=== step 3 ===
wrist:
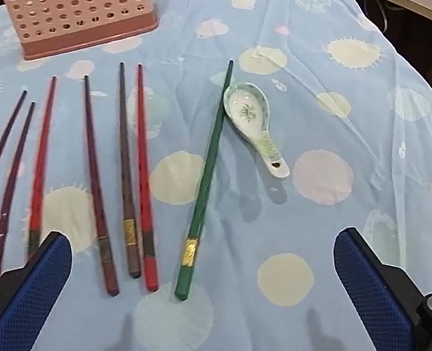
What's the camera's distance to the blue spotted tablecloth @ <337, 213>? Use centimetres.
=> 23 centimeters.
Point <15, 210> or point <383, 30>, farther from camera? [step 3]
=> Point <383, 30>.
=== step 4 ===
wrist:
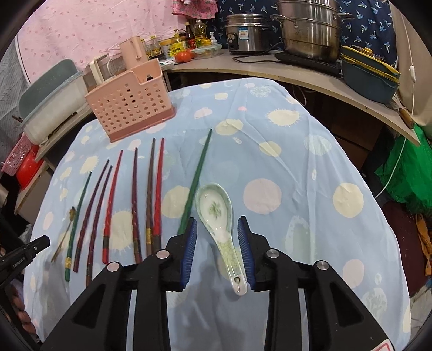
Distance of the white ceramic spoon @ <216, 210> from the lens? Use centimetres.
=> 17 centimeters.
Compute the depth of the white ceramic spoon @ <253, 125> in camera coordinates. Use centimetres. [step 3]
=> 28 centimeters.
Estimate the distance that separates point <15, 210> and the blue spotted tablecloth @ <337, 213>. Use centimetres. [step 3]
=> 24 centimeters.
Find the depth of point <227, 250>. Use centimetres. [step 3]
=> 21 centimeters.
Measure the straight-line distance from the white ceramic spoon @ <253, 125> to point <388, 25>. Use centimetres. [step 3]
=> 47 centimeters.
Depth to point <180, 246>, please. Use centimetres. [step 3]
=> 22 centimeters.
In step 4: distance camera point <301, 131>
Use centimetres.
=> 25 centimeters.
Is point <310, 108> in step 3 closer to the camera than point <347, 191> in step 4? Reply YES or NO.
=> NO.
